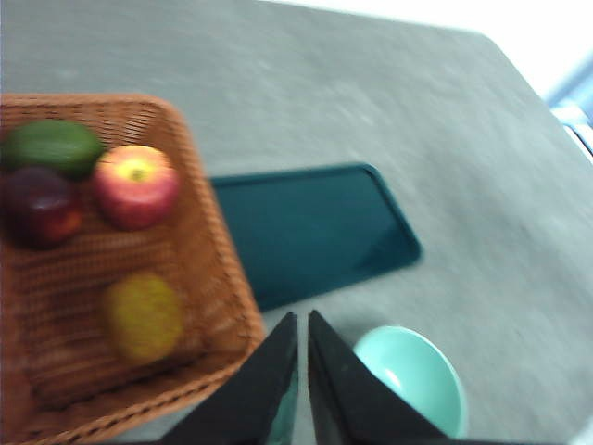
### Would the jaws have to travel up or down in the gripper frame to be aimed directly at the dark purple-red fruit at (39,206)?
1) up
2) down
2)

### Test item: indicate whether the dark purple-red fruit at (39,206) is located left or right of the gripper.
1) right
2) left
2)

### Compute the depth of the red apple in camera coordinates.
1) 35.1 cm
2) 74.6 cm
1)

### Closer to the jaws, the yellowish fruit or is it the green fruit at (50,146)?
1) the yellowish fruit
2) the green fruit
1)

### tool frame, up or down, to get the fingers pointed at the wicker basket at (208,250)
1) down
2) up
1)

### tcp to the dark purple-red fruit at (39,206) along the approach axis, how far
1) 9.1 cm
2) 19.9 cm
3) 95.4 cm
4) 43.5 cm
2)

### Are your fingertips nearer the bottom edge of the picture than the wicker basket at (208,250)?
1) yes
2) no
1)

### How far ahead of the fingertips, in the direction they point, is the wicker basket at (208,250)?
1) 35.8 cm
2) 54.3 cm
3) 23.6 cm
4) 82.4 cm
3)

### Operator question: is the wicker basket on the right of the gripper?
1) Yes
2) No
2)

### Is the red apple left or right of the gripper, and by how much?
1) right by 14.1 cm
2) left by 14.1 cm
2)

